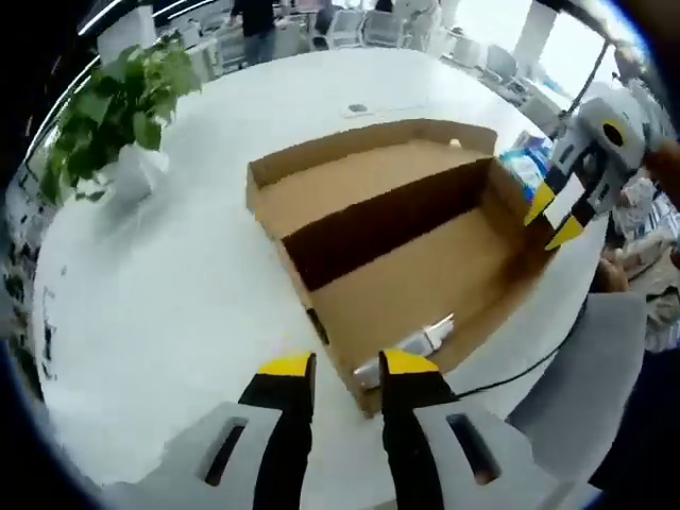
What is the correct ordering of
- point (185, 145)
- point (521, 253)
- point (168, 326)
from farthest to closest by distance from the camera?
point (185, 145), point (521, 253), point (168, 326)

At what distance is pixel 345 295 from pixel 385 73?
0.688 m

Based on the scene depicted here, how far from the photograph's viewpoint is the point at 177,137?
39.1 cm

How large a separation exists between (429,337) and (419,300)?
5.1 cm

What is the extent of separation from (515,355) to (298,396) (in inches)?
11.49

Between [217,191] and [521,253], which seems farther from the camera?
[217,191]

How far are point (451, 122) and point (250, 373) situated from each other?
43.7cm

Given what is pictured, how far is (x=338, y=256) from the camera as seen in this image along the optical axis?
0.785 feet

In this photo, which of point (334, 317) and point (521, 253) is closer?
point (334, 317)

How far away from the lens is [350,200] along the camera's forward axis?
0.647ft

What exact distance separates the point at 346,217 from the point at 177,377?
0.945 ft

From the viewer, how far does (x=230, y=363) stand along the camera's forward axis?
20.7 cm

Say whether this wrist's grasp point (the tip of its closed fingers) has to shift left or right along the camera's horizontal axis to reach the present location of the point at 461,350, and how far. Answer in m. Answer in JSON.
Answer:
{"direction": "right", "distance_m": 0.096}

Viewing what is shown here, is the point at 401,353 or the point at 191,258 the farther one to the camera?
the point at 191,258

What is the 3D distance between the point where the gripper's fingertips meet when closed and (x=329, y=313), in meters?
0.111

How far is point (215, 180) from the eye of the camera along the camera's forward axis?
1.047 ft

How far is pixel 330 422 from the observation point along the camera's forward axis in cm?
18.6

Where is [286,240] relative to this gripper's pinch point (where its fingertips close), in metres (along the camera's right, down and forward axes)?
(-0.048, -0.061, 0.053)

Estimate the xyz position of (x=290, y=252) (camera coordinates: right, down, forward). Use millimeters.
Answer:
(-51, -1, 193)

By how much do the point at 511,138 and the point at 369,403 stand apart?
2.167 ft

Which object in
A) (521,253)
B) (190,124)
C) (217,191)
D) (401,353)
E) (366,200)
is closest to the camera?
(401,353)

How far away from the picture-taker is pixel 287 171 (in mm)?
287

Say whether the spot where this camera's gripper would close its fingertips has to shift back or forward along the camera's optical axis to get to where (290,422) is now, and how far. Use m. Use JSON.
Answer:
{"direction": "back", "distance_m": 0.071}

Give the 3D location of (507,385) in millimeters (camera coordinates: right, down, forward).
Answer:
(203, 169, 195)

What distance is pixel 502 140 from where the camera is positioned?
1.344 ft

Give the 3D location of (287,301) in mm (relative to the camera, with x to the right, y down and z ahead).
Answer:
(-68, 54, 242)

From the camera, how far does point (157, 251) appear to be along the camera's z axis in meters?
0.261
